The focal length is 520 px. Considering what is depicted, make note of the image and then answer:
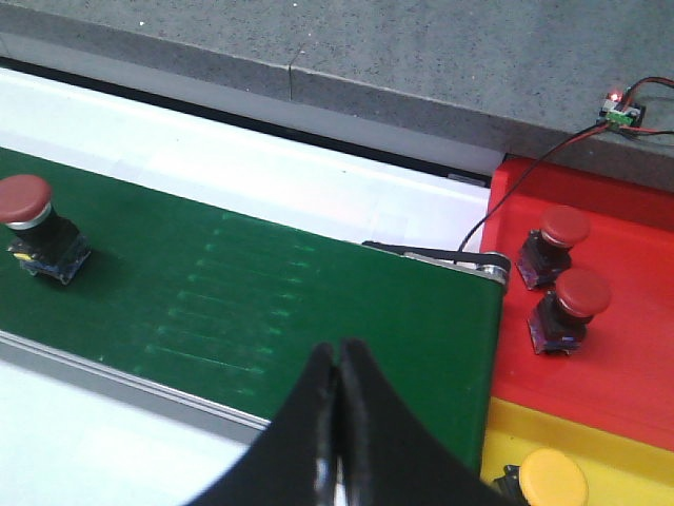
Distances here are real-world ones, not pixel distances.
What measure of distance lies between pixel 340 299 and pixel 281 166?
223 millimetres

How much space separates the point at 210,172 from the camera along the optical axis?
1.764ft

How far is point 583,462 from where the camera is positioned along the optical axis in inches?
14.48

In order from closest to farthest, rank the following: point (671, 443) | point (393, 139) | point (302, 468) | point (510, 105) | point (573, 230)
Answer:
point (302, 468)
point (671, 443)
point (573, 230)
point (510, 105)
point (393, 139)

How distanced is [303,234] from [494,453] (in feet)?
0.691

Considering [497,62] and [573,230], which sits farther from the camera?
[497,62]

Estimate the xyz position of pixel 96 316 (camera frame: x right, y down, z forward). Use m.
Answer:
(-0.161, 0.051, 0.354)

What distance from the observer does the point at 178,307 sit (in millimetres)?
361

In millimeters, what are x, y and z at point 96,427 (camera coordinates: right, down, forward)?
(-172, 135, 379)

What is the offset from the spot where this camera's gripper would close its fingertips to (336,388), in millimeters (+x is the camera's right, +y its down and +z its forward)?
(-2, -6, -26)

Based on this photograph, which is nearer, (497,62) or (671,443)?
(671,443)

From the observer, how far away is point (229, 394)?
1.067 ft

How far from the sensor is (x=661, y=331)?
0.436m

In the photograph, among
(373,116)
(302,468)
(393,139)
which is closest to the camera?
(302,468)

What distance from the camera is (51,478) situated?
35.7cm

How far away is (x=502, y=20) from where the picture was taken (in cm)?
55.9

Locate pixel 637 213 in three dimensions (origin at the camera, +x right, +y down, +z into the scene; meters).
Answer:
(0.289, -0.026, 0.498)

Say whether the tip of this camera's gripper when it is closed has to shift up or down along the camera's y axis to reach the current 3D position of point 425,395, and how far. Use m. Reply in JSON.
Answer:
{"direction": "down", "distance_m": 0.066}

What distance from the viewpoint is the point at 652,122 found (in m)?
0.463

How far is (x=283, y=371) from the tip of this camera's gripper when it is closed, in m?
0.228

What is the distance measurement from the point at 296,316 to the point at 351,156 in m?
0.250

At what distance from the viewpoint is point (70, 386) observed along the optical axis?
0.397 meters

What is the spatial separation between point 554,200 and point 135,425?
426mm

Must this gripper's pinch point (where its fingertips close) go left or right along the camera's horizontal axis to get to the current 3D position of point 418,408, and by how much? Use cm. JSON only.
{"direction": "right", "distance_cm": 5.0}

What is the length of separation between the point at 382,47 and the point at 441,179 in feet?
0.475

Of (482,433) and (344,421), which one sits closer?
(344,421)

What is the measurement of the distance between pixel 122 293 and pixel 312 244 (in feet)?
0.458
